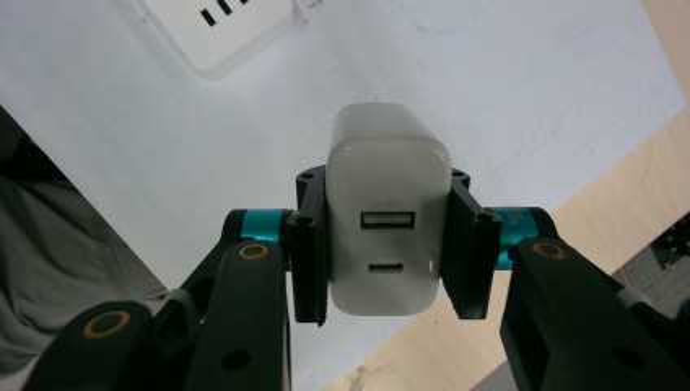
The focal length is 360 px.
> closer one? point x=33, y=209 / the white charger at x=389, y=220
The white charger at x=389, y=220 is nearer.
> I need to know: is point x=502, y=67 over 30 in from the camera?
No.
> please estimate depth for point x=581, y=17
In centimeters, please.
Somewhere near 32.4 cm.
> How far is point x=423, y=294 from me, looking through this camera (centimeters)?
I'd say 10.4 cm.
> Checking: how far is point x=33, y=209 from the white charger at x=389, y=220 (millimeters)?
The distance is about 464 mm.
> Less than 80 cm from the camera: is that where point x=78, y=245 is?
Yes.
